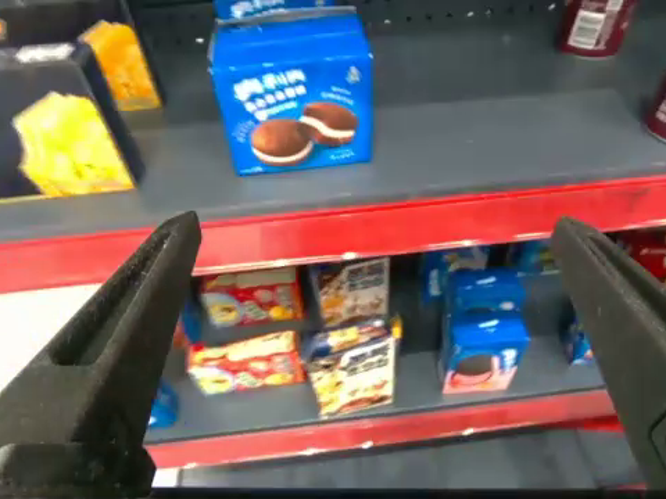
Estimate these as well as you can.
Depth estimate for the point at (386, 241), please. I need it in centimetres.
The point at (386, 241) sits about 33 centimetres away.
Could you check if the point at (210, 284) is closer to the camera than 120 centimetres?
yes
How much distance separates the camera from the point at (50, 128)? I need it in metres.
Roughly 0.30 metres from the viewpoint.
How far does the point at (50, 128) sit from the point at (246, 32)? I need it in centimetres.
Around 14 centimetres, point to point.
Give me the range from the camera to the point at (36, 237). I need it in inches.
About 12 inches from the camera.
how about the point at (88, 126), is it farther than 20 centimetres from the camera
yes
